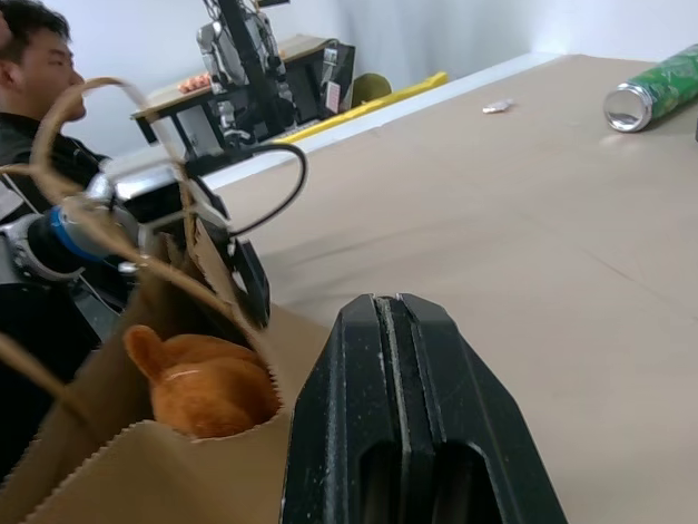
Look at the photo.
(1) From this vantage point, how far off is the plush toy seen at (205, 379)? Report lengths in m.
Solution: 0.222 meters
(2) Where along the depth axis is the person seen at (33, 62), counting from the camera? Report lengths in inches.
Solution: 34.7 inches
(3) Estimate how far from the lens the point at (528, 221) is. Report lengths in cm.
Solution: 39.1 centimeters
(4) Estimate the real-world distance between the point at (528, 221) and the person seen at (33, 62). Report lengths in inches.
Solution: 39.9 inches
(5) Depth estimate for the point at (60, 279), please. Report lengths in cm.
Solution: 39.9 centimeters
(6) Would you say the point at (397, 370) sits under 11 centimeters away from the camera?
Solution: yes
